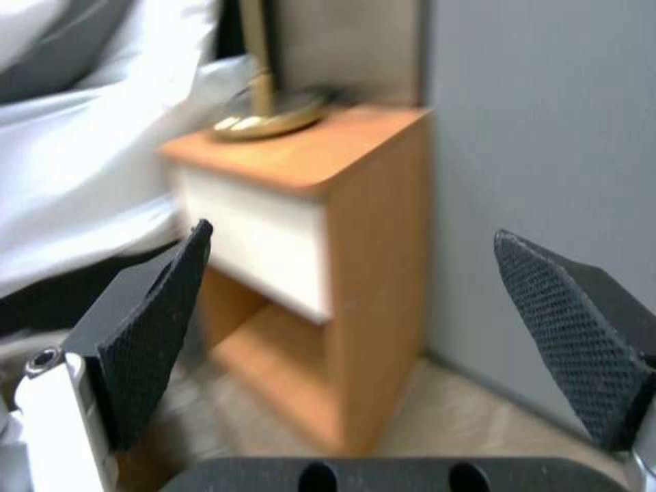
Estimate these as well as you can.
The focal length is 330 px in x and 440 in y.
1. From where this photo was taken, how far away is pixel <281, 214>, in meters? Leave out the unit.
0.445
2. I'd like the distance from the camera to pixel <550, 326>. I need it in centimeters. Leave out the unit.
9.4
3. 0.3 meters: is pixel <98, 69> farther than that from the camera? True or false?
true
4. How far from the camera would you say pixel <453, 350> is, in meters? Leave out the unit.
0.726
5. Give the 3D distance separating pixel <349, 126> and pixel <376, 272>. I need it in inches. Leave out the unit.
7.8
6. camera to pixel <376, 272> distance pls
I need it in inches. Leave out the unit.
20.0
